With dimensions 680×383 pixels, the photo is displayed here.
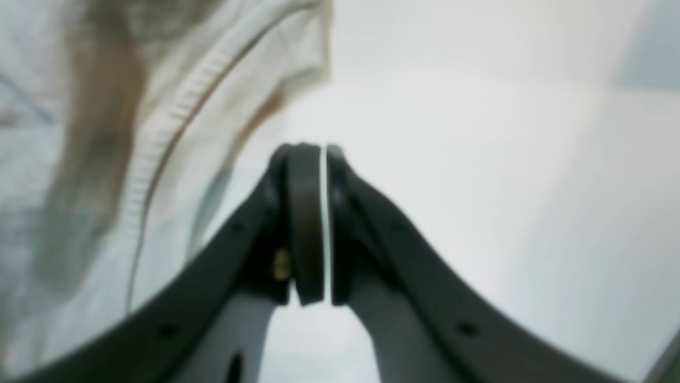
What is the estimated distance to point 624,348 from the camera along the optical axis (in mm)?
177

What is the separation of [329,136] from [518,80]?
0.252 ft

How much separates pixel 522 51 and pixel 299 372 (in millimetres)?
158

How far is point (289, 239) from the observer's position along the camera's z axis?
9.5 centimetres

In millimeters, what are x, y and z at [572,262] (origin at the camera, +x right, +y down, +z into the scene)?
(99, 31, 167)

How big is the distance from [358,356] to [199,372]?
0.12 m

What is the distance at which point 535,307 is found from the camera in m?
0.17

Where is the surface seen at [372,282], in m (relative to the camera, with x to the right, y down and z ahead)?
(0.007, 0.020, 0.085)

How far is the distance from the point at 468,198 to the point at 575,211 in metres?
0.05

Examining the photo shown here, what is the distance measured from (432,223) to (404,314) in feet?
0.30

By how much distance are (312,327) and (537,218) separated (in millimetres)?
104

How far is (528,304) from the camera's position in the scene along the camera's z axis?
0.17 metres

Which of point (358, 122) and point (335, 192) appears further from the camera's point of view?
point (358, 122)

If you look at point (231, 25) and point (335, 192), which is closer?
point (335, 192)

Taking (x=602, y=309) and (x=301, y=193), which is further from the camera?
(x=602, y=309)

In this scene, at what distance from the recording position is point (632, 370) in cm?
17.9

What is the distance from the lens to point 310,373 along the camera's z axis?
0.529 feet

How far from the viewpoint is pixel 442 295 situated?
0.07m

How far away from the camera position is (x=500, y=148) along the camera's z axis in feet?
0.51

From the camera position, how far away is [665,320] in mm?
176

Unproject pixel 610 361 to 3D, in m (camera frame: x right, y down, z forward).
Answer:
(0.123, 0.078, 0.177)
